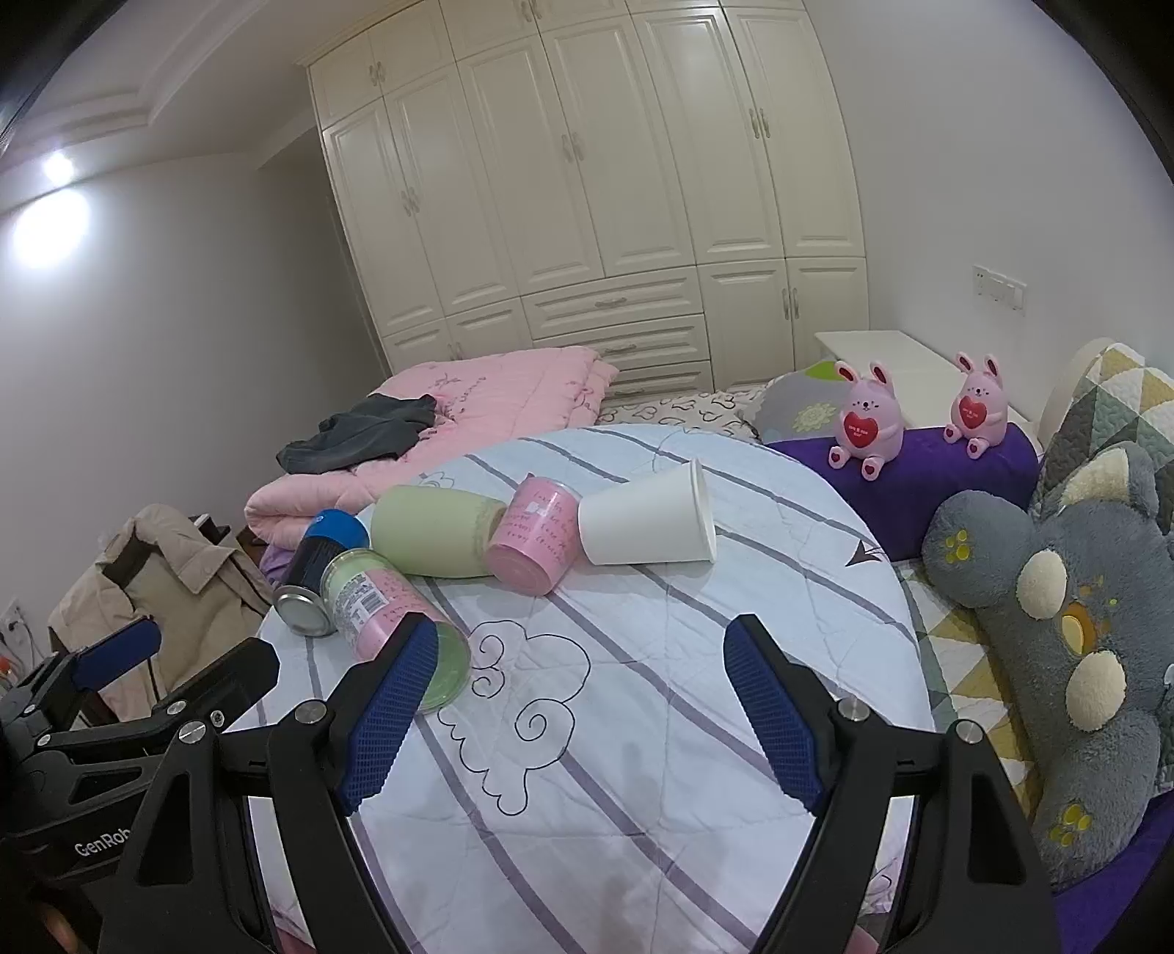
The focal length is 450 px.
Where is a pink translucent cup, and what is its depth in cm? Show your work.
Location: (532, 548)
Edges: (511, 589), (566, 487)
Span in the image = √((566 − 511)² + (589 − 487)²) = 116 px
Physical span ≈ 8.5 cm
Distance = focal length × physical span ÷ span in the image = 450 × 8.5 ÷ 116 = 33.0 cm
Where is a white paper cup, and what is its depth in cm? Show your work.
Location: (658, 518)
Edges: (580, 536), (710, 509)
Span in the image = √((710 − 580)² + (536 − 509)²) = 133 px
Physical span ≈ 9.1 cm
Distance = focal length × physical span ÷ span in the image = 450 × 9.1 ÷ 133 = 30.8 cm
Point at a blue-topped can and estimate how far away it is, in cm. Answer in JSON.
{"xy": [332, 531], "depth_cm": 37.5}
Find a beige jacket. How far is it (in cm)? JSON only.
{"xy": [202, 591], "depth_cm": 67.2}
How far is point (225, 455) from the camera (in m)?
2.074
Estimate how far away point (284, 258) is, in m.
2.434
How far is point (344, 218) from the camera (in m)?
1.754
